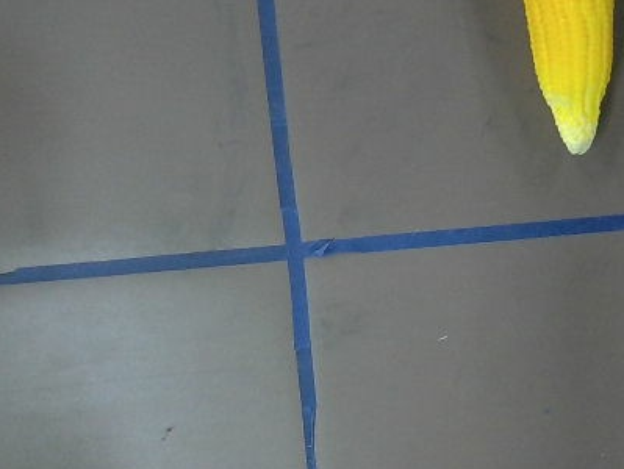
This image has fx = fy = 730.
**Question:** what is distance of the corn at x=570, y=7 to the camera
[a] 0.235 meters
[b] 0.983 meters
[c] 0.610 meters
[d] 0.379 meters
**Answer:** [d]

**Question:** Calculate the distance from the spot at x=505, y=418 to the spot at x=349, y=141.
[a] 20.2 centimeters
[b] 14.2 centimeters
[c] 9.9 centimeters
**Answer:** [a]

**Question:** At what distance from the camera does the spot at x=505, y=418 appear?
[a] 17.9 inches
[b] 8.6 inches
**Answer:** [a]

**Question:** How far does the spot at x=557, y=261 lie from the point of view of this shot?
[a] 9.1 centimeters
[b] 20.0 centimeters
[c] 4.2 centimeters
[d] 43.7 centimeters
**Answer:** [d]

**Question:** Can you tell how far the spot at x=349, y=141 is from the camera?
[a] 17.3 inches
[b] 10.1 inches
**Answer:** [a]

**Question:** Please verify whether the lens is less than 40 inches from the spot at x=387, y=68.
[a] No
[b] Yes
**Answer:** [b]

